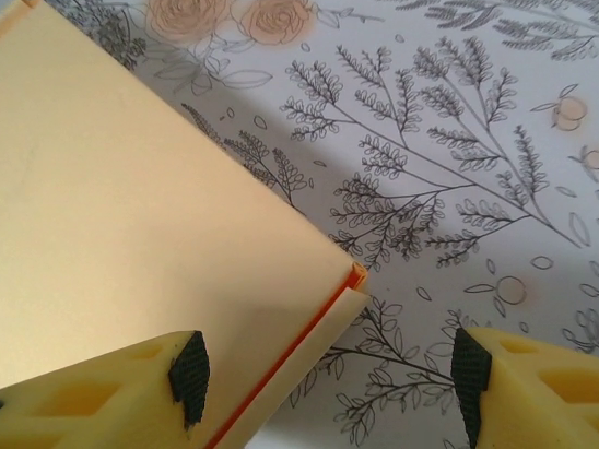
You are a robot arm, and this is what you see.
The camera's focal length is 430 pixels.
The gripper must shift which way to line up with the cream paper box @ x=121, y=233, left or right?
Pretty sure it's left.
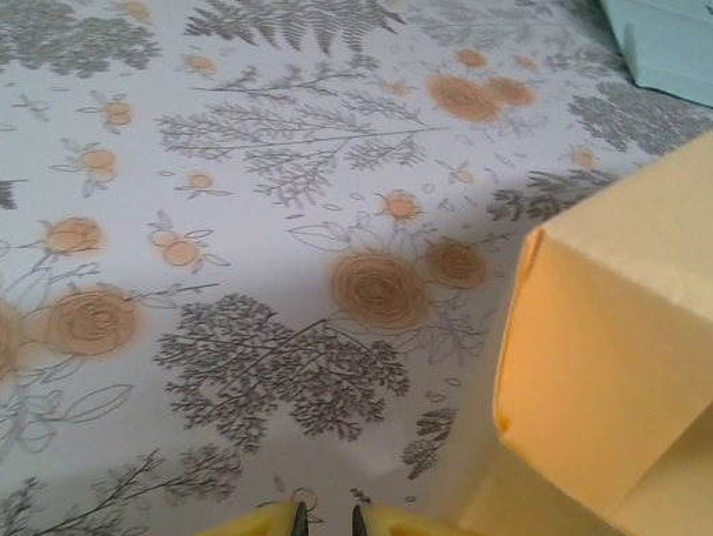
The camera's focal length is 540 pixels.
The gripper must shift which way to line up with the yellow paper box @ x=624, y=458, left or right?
Pretty sure it's right.
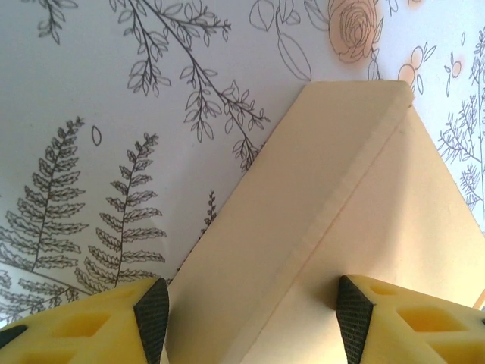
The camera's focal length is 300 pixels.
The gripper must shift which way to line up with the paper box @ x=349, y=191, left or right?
Pretty sure it's right.
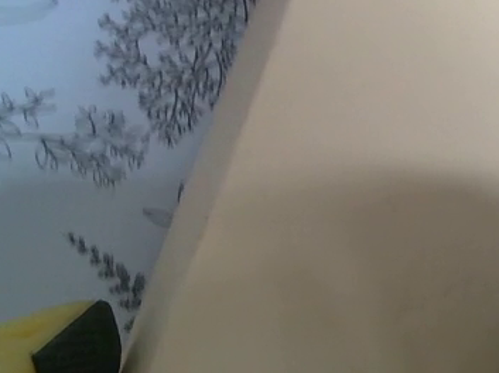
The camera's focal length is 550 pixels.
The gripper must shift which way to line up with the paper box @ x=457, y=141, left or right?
Pretty sure it's right.
